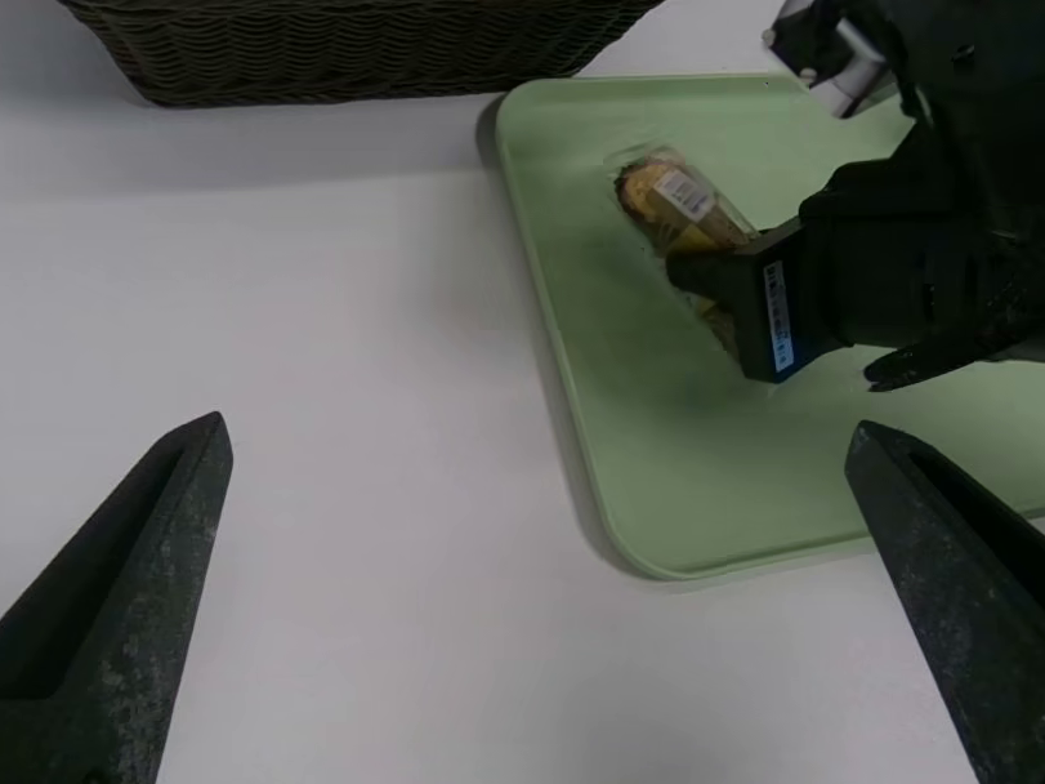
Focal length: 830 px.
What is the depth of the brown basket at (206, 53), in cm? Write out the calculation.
Actual size ≈ 22.8 cm
Edge pixels: (111, 53), (597, 53)
Size in pixels = 597 - 111 = 486 px
Depth = focal length × actual size / size in pixels = 830 × 22.8 / 486 = 38.9 cm
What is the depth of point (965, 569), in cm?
9.7
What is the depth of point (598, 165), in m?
0.43
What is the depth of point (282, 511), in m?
0.34
